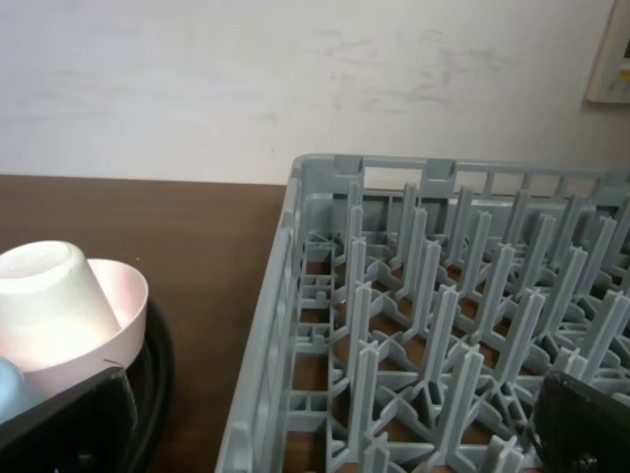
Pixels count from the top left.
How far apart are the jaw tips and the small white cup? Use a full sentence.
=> The Euclidean distance from the gripper fingertips to the small white cup is 24.2 centimeters.
